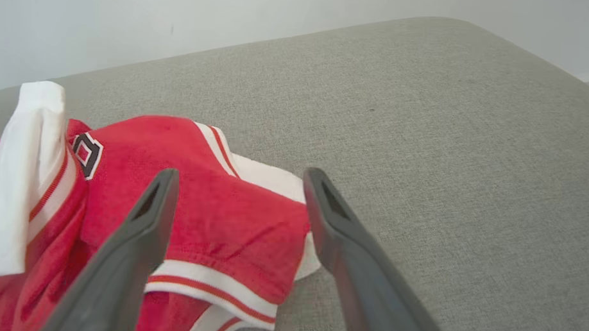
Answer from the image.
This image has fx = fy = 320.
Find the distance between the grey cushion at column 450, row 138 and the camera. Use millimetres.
255 millimetres
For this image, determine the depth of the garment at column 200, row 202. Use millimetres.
162 millimetres
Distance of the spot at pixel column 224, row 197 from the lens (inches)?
6.5 inches
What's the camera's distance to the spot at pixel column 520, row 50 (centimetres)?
39.1 centimetres
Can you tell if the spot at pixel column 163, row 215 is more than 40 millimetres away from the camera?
yes
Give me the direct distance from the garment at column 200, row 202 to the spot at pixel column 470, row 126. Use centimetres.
22.1 centimetres
